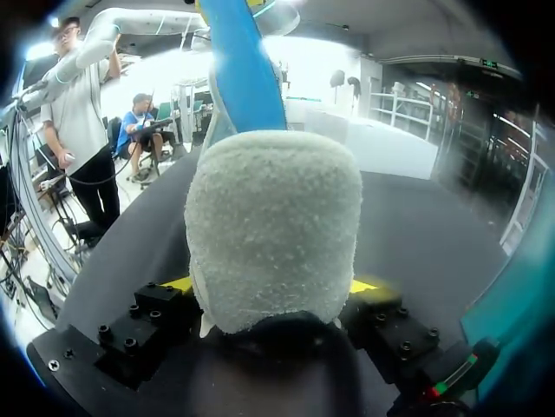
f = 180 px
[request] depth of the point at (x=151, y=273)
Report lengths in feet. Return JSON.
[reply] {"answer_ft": 0.4}
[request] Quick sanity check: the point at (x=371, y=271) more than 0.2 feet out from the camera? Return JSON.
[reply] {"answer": true}
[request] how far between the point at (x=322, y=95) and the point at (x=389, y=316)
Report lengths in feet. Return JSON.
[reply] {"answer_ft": 15.4}
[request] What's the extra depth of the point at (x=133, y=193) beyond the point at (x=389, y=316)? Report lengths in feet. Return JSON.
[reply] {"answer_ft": 5.7}
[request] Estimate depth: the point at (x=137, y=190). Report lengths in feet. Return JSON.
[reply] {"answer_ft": 6.1}
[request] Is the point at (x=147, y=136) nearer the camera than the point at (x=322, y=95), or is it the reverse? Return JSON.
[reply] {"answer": "point at (x=147, y=136)"}
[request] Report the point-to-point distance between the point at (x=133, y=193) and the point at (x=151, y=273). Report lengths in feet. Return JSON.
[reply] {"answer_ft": 7.7}
